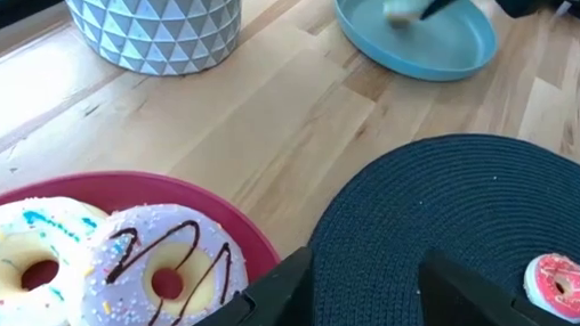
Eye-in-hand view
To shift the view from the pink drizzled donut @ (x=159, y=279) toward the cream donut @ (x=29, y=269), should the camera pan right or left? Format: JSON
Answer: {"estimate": "left"}
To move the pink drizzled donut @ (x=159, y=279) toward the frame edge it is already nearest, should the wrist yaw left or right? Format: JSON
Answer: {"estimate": "right"}
